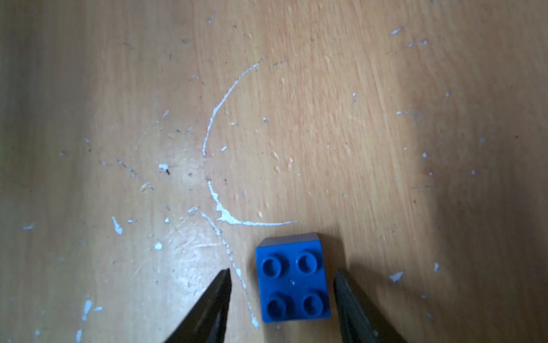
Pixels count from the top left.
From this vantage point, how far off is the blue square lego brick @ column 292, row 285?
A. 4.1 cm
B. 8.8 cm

B. 8.8 cm

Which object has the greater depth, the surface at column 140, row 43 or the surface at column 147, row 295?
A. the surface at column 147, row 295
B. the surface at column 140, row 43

B. the surface at column 140, row 43

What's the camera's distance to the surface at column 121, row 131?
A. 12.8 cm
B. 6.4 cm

A. 12.8 cm

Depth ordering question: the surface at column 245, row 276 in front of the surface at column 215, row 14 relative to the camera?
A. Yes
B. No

A. Yes

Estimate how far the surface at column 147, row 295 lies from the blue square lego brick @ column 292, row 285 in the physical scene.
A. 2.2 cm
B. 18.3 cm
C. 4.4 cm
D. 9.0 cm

D. 9.0 cm

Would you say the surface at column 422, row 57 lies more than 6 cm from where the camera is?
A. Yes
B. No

A. Yes

